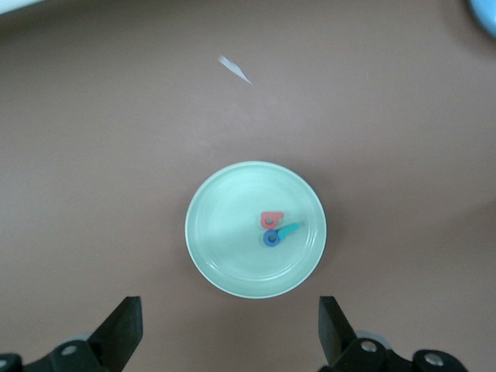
The TCP must translate sideways to align with the round pale mint-green plate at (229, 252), by 21 mm left.
Depth-wise, along the approach, the round pale mint-green plate lies in front of the fingers by 278 mm.
